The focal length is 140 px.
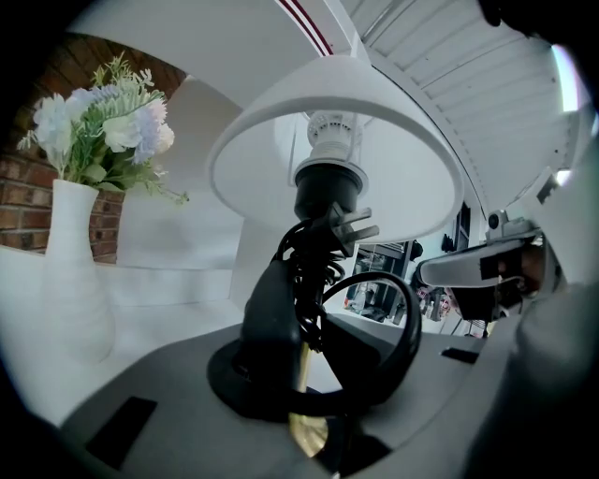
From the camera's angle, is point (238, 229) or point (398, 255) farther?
point (398, 255)

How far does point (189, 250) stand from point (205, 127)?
57.9 cm

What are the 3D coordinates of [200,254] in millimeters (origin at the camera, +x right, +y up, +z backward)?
(-421, -54, -517)

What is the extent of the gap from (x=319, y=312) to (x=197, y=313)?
28.3cm

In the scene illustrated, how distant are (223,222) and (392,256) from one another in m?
1.36

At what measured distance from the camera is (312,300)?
91 millimetres

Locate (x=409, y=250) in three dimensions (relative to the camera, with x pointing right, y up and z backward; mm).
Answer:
(1061, -91, -1190)

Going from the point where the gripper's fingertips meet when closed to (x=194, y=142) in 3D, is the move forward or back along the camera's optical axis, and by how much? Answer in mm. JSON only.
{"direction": "forward", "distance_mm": 365}

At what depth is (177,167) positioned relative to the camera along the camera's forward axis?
461 mm

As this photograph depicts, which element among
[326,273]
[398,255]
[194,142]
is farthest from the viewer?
[398,255]

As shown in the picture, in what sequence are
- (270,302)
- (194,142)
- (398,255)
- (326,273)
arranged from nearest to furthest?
(270,302) < (326,273) < (194,142) < (398,255)

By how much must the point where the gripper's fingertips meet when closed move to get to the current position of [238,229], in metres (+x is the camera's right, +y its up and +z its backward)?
(-0.275, 0.101, -0.456)

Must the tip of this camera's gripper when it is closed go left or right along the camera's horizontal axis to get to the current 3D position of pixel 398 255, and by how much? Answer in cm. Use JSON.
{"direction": "right", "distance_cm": 92.1}

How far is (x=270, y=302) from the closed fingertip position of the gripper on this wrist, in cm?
6.7

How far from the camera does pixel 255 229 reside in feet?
1.05

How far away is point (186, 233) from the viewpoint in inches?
19.62

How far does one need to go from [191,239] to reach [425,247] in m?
2.20

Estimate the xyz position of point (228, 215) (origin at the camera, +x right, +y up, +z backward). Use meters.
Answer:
(-0.306, 0.107, -0.552)

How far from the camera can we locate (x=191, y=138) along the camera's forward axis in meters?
0.47

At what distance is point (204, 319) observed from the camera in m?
0.22

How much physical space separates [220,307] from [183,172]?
58.9cm

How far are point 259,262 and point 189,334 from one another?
0.632ft

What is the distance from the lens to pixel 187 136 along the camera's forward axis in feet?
1.50

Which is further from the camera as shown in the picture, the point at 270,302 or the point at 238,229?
the point at 238,229

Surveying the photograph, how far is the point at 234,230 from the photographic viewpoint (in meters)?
0.56

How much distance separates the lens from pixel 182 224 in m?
0.49
